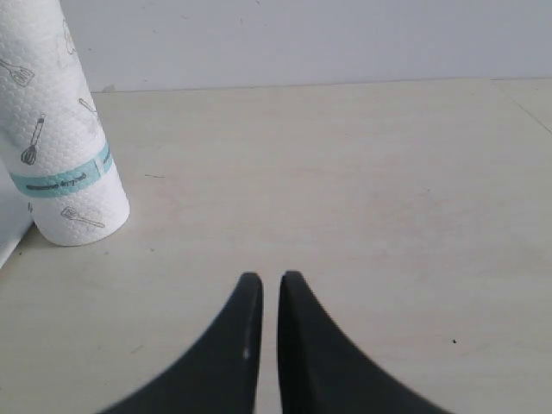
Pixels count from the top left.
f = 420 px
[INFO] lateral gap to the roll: left 166mm
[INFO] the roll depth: 332mm
